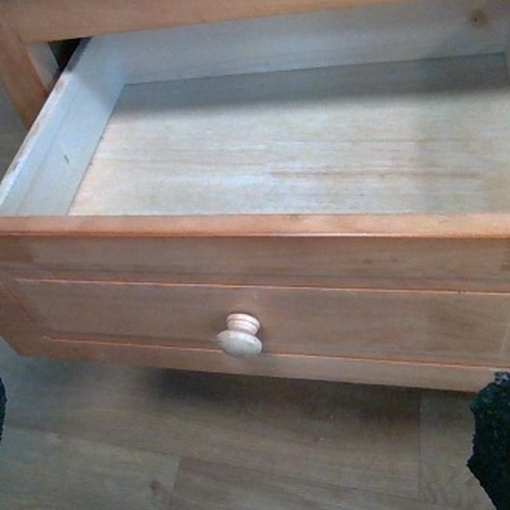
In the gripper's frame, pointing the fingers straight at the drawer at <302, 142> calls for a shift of 0.084m right and 0.086m down.
